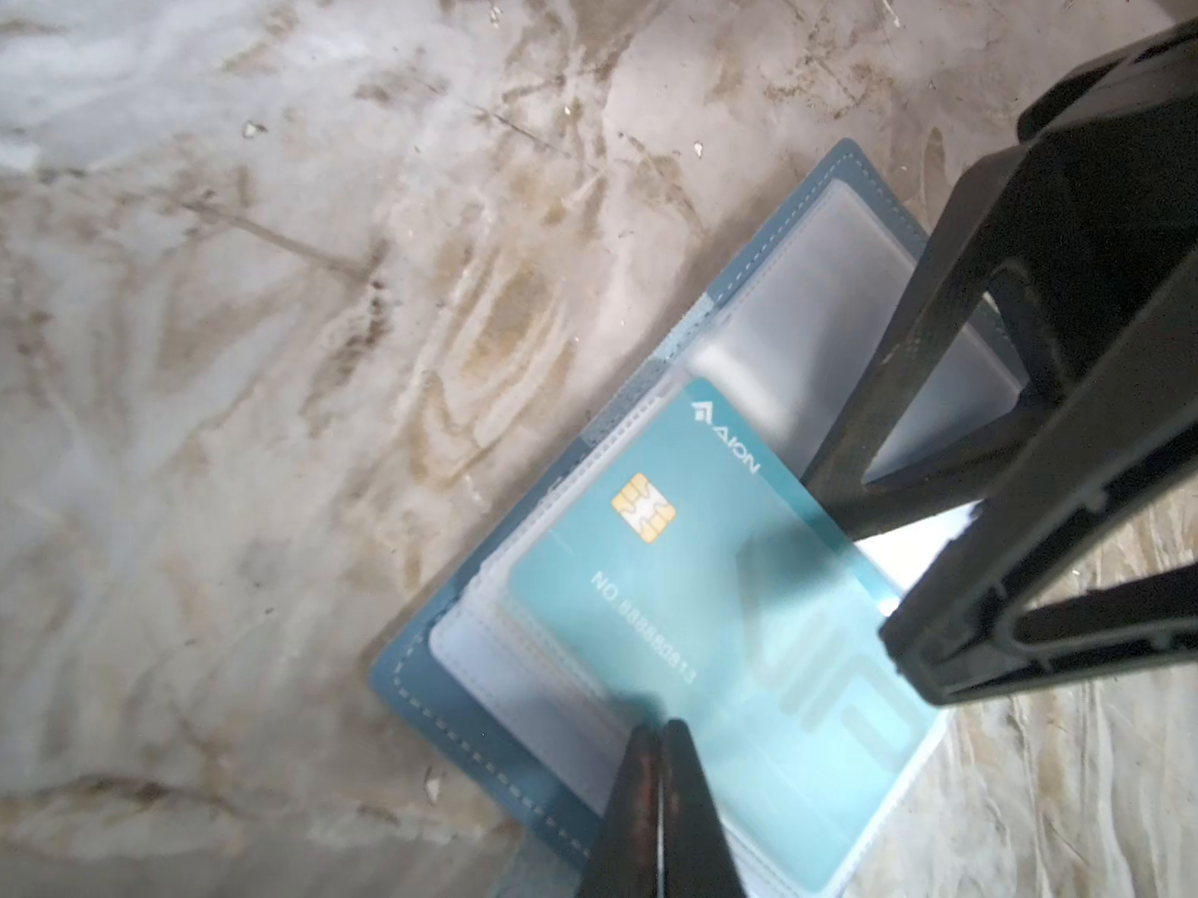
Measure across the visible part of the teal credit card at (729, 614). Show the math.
Actual size ≈ 8.6 cm
Opposite edges: (595, 481), (899, 782)
Size in pixels = √((899 − 595)² + (782 − 481)²) = 428 px
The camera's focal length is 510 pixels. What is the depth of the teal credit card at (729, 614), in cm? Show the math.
Distance = focal length × actual size ÷ size in pixels = 510 × 8.6 ÷ 428 = 10.2 cm
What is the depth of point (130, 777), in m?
0.080
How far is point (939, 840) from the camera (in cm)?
12.5
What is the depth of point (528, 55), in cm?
13.0
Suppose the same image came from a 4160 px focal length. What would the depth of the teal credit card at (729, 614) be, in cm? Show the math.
Distance = focal length × actual size ÷ size in pixels = 4160 × 8.6 ÷ 428 = 83.6 cm
